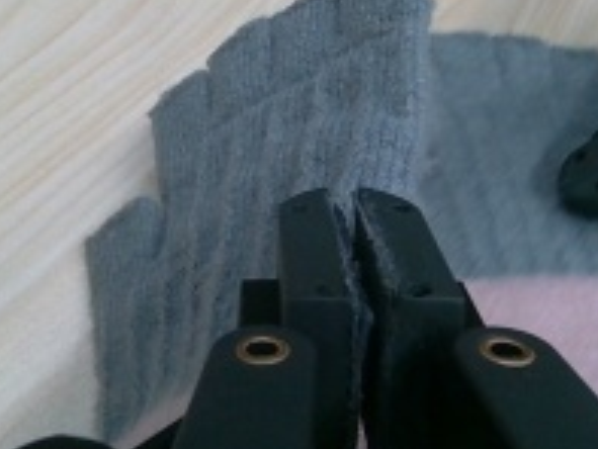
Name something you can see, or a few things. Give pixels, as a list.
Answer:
- lifted glove (295,125)

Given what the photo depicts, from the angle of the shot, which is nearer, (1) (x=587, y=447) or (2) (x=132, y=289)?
(1) (x=587, y=447)

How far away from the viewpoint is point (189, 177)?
18.6 cm

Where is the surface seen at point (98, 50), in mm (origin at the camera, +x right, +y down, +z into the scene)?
(-71, -62, 230)

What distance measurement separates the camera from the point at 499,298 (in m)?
0.202

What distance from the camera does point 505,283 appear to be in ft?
0.673

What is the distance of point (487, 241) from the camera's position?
212 millimetres

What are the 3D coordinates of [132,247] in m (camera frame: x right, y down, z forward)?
(-0.047, 0.006, 0.184)

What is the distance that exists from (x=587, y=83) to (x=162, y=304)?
19.1 cm

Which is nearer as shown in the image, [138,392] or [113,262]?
[138,392]

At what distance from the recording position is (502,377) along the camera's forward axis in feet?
0.223

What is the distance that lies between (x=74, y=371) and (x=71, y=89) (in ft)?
0.321

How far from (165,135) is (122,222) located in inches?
1.27

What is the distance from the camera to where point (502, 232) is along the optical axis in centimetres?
21.5

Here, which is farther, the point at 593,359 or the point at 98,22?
the point at 98,22

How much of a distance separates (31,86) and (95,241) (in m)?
0.065

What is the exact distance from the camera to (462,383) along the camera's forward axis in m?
0.069

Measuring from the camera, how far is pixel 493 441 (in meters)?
0.062
